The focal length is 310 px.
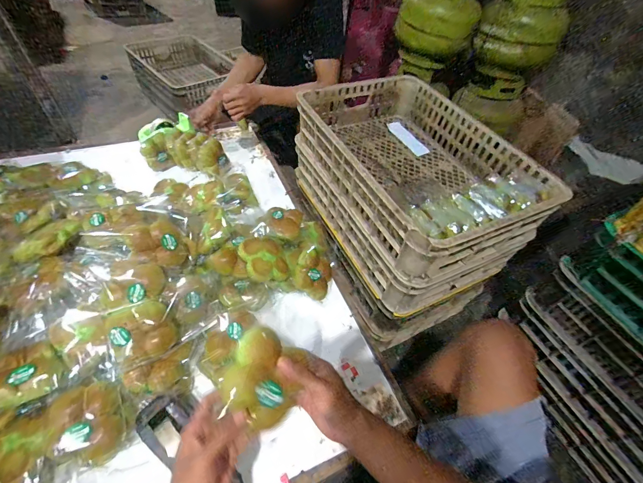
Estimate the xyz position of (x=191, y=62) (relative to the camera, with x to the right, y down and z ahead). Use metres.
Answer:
(-0.848, -1.163, 2.016)

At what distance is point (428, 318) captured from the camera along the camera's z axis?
0.973 metres

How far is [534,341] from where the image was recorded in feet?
2.790

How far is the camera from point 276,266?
724 mm

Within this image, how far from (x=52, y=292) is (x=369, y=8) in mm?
1682

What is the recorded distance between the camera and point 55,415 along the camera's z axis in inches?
20.50

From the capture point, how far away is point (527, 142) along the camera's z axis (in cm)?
126.6

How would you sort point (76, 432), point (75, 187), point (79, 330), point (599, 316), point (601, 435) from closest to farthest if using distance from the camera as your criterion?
1. point (76, 432)
2. point (79, 330)
3. point (599, 316)
4. point (601, 435)
5. point (75, 187)

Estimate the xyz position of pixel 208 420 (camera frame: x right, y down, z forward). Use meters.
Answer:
(-0.143, 0.227, 0.392)

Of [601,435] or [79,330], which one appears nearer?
[79,330]

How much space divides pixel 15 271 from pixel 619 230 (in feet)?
4.138

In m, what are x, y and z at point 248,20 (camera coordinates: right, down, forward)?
(-0.261, -0.791, 1.107)

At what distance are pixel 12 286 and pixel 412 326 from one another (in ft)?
3.270

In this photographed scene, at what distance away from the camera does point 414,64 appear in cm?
113.4

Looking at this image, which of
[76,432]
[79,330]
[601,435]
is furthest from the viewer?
[601,435]

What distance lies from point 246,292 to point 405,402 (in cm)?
42.7

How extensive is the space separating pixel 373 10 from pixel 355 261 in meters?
1.344

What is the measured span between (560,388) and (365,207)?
0.710 metres

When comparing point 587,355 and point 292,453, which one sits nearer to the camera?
point 292,453

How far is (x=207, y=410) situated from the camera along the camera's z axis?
399 millimetres

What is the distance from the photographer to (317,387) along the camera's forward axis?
16.08 inches

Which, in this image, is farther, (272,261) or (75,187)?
(75,187)

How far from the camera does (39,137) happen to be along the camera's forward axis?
143.9 cm
